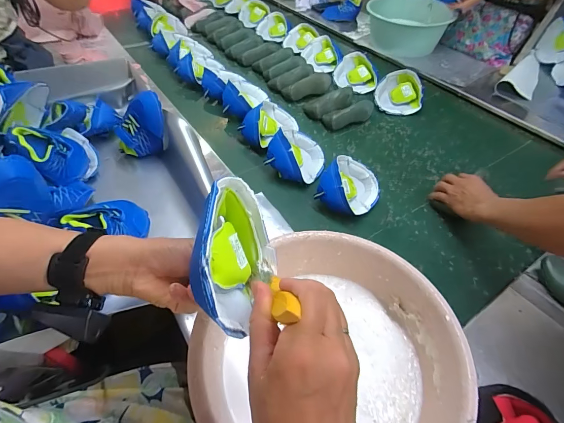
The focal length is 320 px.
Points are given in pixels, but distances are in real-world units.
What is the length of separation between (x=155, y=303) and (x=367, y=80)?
99.0 cm

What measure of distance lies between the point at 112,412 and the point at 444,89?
1218mm

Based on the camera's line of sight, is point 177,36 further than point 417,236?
Yes

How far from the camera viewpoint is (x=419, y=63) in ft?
3.922

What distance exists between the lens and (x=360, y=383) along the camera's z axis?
0.408 metres

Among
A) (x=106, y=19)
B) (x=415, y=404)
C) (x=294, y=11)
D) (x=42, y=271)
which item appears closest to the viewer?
(x=42, y=271)

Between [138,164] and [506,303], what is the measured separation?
2.568ft

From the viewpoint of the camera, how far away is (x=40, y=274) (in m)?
0.318

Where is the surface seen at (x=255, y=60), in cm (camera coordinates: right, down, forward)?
(-9.2, -53.6, 114.6)

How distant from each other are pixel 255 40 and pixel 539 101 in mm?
984

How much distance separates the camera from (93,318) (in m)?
0.318

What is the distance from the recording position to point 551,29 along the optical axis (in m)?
1.122

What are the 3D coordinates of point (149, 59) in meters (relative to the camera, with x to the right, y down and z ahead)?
(-0.482, -0.554, 1.179)

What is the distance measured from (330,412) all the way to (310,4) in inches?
68.12

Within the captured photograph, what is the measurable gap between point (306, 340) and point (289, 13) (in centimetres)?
171.0

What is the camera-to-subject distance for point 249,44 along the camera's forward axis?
120.6 cm

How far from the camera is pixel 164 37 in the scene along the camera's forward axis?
1.199 m

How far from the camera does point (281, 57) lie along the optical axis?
3.685ft

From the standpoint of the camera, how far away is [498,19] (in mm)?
1155

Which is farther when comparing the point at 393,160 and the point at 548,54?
the point at 548,54

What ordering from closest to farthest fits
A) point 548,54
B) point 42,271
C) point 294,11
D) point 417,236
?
point 42,271, point 417,236, point 548,54, point 294,11

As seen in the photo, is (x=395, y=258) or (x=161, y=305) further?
(x=395, y=258)

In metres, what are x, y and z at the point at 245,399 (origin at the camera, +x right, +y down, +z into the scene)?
(-0.048, 0.245, 0.421)
